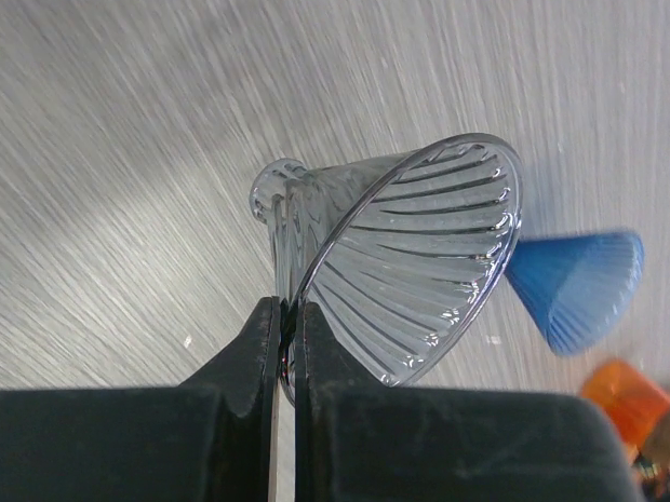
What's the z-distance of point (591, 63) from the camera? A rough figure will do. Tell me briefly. 36 centimetres from the camera.
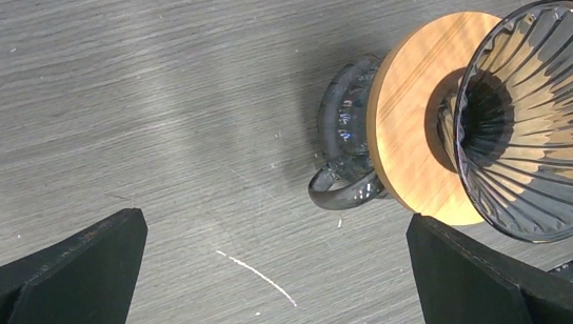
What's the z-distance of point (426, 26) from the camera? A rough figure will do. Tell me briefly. 24 centimetres from the camera.
